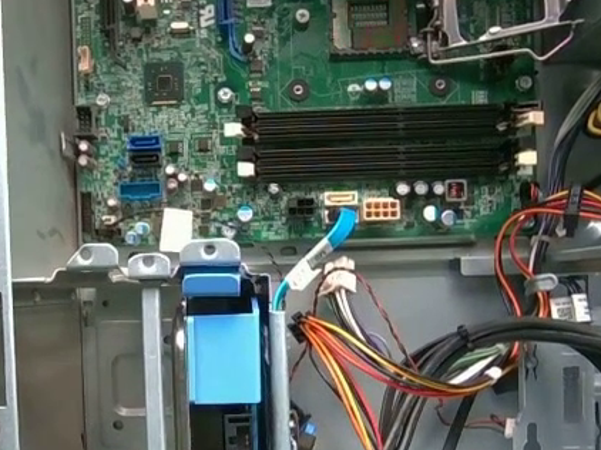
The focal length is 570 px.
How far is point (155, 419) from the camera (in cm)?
16.9
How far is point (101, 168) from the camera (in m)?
0.30
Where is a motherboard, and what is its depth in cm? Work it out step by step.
Location: (261, 94)
Edges: (76, 102), (536, 102)
Size in pixels = 536 - 76 = 460 px
True size ≈ 24.0 cm
Distance from the camera = focal length · true size / size in pixels = 570 · 24.0 / 460 = 29.7 cm
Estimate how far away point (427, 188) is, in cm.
29.5
